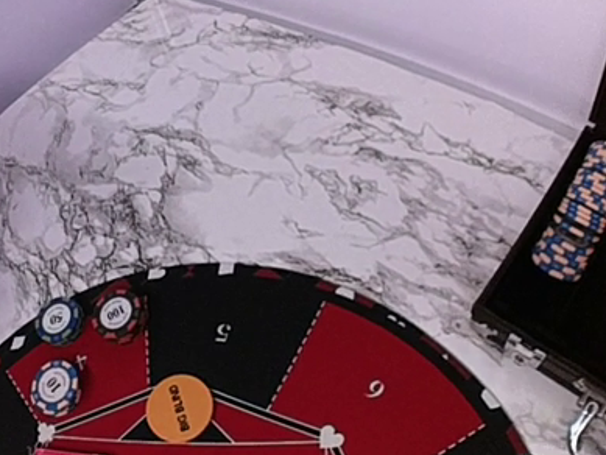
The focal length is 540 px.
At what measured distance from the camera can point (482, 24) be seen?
447mm

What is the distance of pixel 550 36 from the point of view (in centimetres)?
40.8

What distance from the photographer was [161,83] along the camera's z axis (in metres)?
0.571

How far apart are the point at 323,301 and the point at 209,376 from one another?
97 mm

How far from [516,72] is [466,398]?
0.985ft

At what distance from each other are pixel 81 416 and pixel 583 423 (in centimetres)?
34.1

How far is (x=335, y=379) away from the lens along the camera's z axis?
1.144ft

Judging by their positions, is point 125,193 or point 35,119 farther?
point 35,119

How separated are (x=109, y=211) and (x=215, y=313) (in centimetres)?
15.8

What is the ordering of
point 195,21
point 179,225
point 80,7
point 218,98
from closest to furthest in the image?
1. point 179,225
2. point 218,98
3. point 195,21
4. point 80,7

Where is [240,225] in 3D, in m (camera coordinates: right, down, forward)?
(-0.051, -0.002, 0.439)

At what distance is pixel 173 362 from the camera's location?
37.1 centimetres

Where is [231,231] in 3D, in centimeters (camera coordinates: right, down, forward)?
(-5.8, 0.3, 43.6)

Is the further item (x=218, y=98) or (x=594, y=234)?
(x=218, y=98)

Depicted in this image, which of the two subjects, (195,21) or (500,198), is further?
(195,21)

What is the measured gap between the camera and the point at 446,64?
51.6cm

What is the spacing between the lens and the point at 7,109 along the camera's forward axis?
1.967 feet

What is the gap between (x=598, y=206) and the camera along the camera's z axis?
1.164ft

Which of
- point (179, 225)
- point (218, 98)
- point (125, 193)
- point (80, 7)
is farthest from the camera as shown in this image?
point (80, 7)

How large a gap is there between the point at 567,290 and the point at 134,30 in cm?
59.4

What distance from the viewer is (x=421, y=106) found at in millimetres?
489

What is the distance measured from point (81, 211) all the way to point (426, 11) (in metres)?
0.378

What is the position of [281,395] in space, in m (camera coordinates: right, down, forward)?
(-0.014, 0.112, 0.347)
